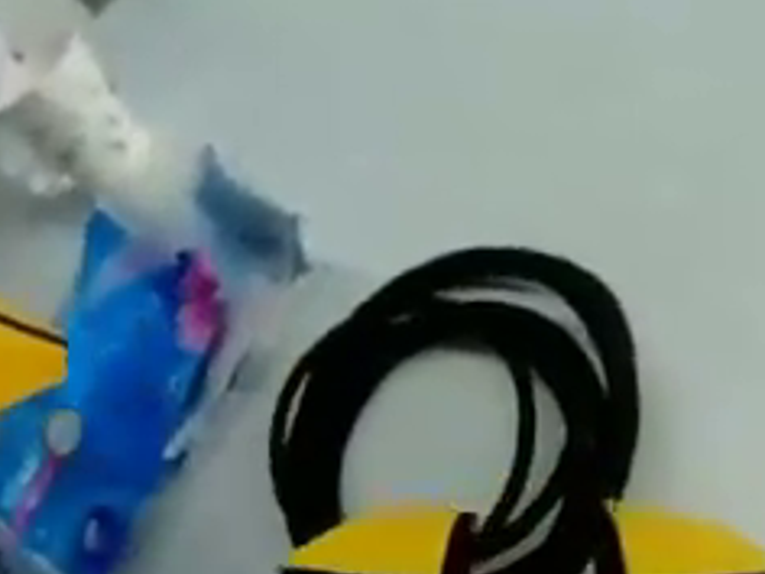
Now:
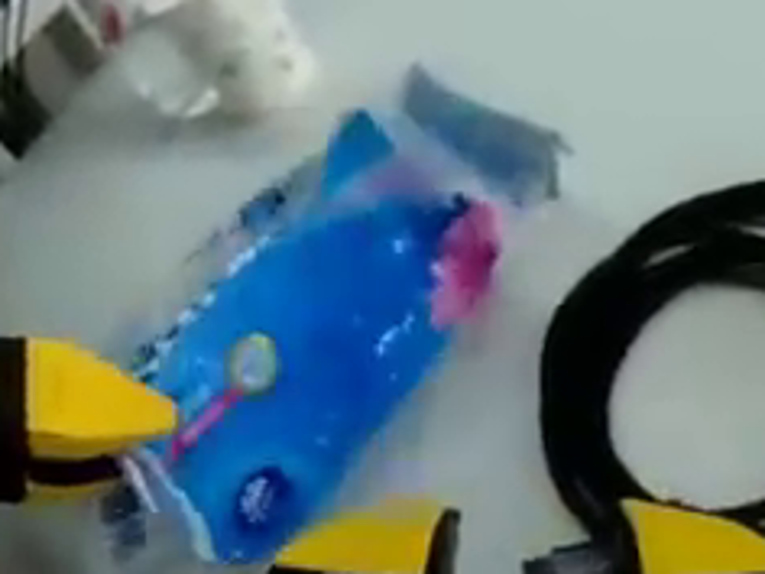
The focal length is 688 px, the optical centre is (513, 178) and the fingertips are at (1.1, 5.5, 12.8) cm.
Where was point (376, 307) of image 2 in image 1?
[148, 381]
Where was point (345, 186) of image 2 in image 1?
[101, 274]
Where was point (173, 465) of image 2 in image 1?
[22, 525]
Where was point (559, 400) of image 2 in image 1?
[286, 459]
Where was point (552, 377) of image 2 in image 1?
[282, 440]
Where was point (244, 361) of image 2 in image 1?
[55, 433]
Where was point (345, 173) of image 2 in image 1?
[99, 262]
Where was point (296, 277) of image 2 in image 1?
[94, 357]
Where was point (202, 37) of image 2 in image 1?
[42, 129]
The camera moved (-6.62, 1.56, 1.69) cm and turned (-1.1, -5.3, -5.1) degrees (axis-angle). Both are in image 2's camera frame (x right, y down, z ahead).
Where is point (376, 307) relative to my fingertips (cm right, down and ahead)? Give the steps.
Same point in image 1: (148, 381)
Lens distortion: too large to triangulate
Estimated depth ≈ 19.1 cm
Right of the camera ≈ -3.9 cm
Down from the camera ≈ 3.7 cm
Offset = (right, down, depth) − fingertips = (-3.9, 3.7, 19.1) − (1.1, 5.5, 12.8) = (-5.0, -1.8, 6.3) cm
Between the fingers? no
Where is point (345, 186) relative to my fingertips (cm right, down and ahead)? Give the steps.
Same point in image 1: (101, 274)
Lens distortion: too large to triangulate
Estimated depth ≈ 21.6 cm
Right of the camera = (x − centre x) × depth / focal length = (345 − 513) × 21.6 / 688 = -5.3 cm
Down from the camera = (y − centre y) × depth / focal length = (186 − 178) × 21.6 / 688 = 0.3 cm
Offset = (right, down, depth) − fingertips = (-5.3, 0.3, 21.6) − (1.1, 5.5, 12.8) = (-6.4, -5.2, 8.8) cm
Between the fingers? no
